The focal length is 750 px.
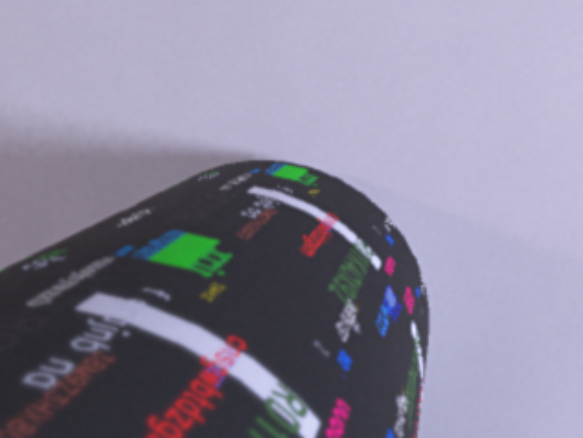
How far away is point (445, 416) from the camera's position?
0.159 meters

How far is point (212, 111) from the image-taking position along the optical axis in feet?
0.509

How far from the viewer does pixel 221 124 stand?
15.5cm

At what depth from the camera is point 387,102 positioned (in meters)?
0.147

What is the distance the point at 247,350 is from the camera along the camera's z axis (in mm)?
71

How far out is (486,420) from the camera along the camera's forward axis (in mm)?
157
